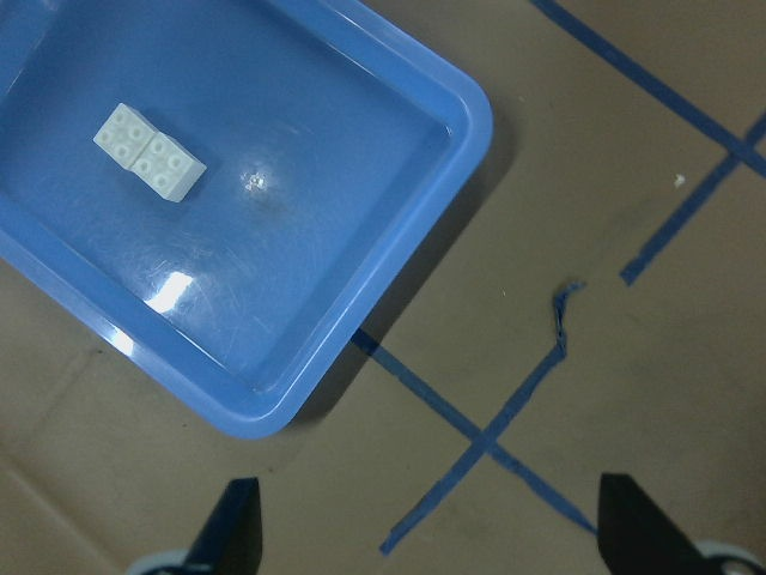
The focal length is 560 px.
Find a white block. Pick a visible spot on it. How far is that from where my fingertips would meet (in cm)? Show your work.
Where the fingertips would meet: pixel (426, 488), depth ≈ 16.0 cm
White block: pixel (165, 167), depth ≈ 36.4 cm
Forward = object depth − fingertip depth = 36.4 − 16.0 = 20.4 cm
Right of the fingertips ≈ -15.6 cm
Down from the fingertips ≈ -13.6 cm
Total distance = √(forward² + right² + down²) = √(20.4² + (-15.6)² + (-13.6)²) = 29.1 cm
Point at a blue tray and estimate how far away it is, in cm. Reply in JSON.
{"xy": [336, 134], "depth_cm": 36.7}
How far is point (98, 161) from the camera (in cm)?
39.2
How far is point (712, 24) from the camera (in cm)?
33.3
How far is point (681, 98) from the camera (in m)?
0.336
